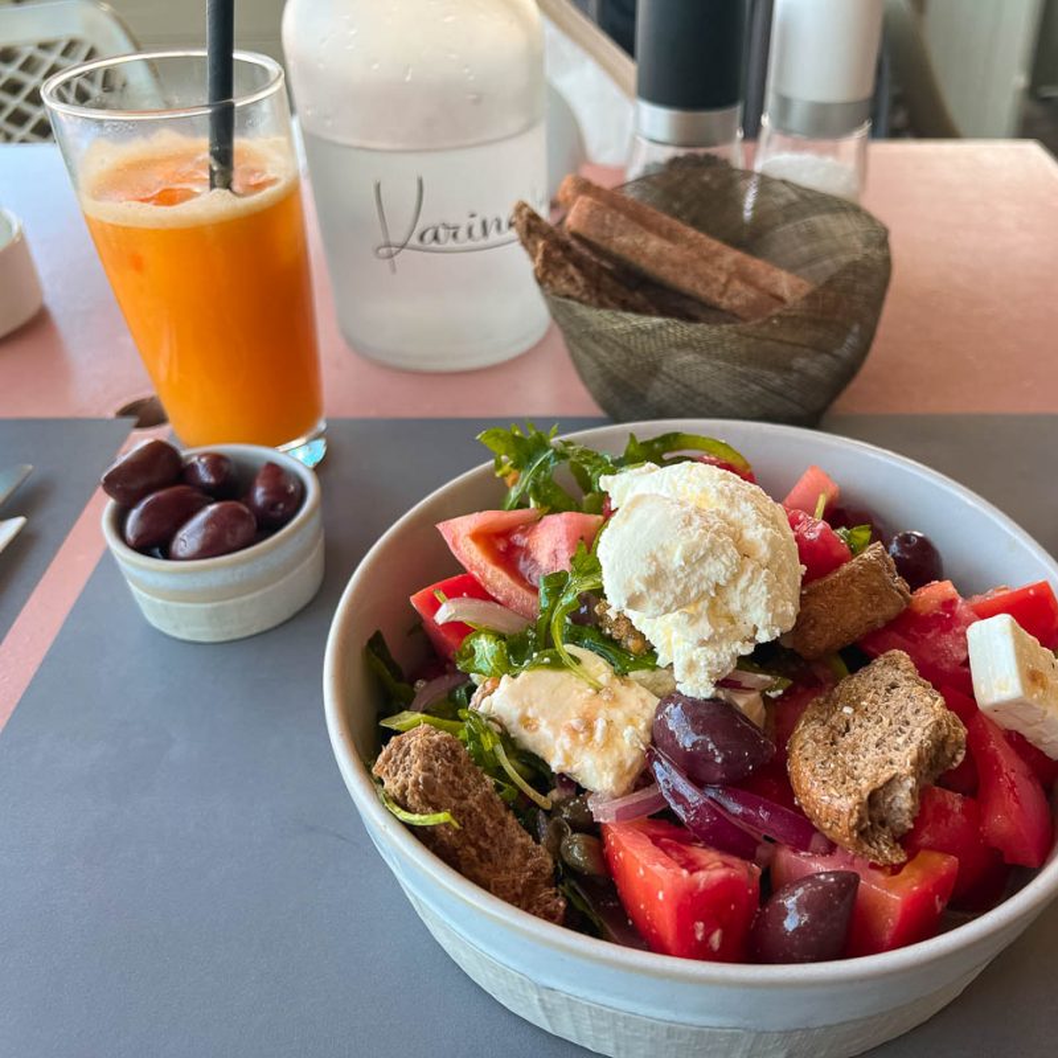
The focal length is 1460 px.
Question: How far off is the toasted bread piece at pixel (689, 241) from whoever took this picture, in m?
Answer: It's roughly 0.602 meters from the lens.

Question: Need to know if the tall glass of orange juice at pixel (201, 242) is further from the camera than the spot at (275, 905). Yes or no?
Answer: yes

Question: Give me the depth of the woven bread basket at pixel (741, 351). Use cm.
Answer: Maybe 54.3 centimeters.

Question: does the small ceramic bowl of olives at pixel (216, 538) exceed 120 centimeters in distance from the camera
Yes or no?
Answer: no

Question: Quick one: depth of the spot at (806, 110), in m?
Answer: Maybe 0.694 meters.

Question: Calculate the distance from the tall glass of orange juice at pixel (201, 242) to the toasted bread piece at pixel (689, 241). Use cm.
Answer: 19.4 centimeters or so.

